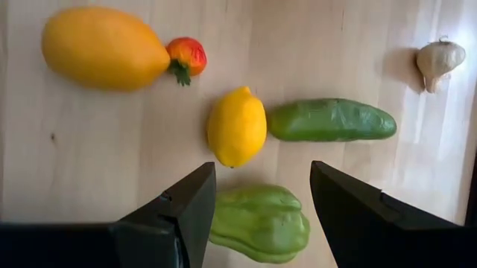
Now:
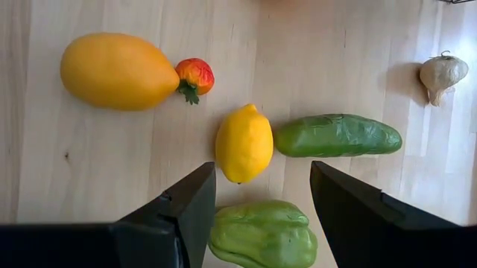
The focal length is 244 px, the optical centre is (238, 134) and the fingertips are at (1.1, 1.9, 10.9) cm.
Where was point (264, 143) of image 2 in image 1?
[258, 128]
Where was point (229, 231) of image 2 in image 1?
[221, 215]
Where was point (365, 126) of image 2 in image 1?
[360, 111]
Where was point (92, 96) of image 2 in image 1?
[77, 74]
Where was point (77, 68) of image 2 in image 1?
[60, 44]
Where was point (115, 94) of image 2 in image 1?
[101, 72]
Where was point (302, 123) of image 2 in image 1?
[296, 107]
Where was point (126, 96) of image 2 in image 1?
[113, 74]
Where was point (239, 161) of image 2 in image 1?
[232, 145]
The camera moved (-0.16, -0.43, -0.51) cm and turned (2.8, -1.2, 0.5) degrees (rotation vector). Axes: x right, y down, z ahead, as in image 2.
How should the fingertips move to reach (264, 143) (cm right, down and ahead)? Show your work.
In image 1: (258, 128)
Lens distortion: small
With the camera's turn undone = (258, 128) rotated by (-2.8, 1.2, -0.5) degrees = (263, 140)
Shift in y = 140 - 143 = -3 px, too small to triangulate
Depth ≈ 20.9 cm
Right of the camera = (x - centre x) * depth / focal length = (264 - 238) * 20.9 / 244 = 2.2 cm
Down from the camera = (y - centre y) * depth / focal length = (143 - 134) * 20.9 / 244 = 0.8 cm
Offset = (right, down, depth) - fingertips = (2.2, 0.8, 20.9) - (1.1, 1.9, 10.9) = (1.1, -1.1, 10.0) cm
Between the fingers? no
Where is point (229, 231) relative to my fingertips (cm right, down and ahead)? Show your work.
In image 1: (221, 215)
Lens distortion: small
With the camera's turn undone = (221, 215) rotated by (-2.8, 1.2, -0.5) degrees = (227, 228)
Shift in y = 228 - 231 = -3 px, too small to triangulate
Depth ≈ 21.2 cm
Right of the camera = (x - centre x) * depth / focal length = (229 - 238) * 21.2 / 244 = -0.8 cm
Down from the camera = (y - centre y) * depth / focal length = (231 - 134) * 21.2 / 244 = 8.4 cm
Offset = (right, down, depth) - fingertips = (-0.8, 8.4, 21.2) - (1.1, 1.9, 10.9) = (-1.9, 6.5, 10.3) cm
Between the fingers? no
